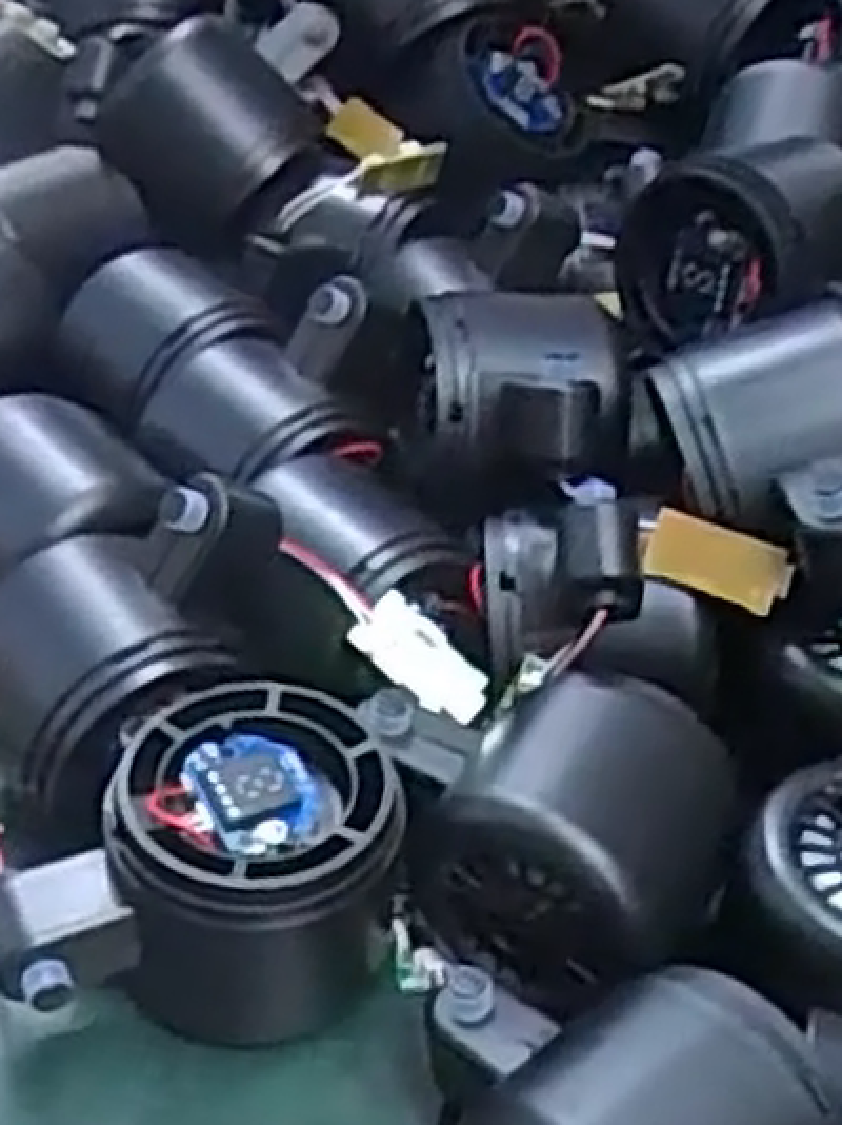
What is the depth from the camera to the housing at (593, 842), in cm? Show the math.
Edges: (688, 705), (465, 960)
Actual size across the view ≈ 7.1 cm
Apparent size = √((688 - 465)² + (960 - 705)²) = 339 px
Focal length ≈ 1600 px
Distance from the camera = focal length · actual size / apparent size = 1600 · 7.1 / 339 = 33.5 cm
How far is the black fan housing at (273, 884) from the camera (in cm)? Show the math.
Edges: (249, 679), (249, 1047)
Actual size across the view ≈ 7.6 cm
Apparent size = 1047 - 679 = 368 px
Distance from the camera = focal length · actual size / apparent size = 1600 · 7.6 / 368 = 33.0 cm
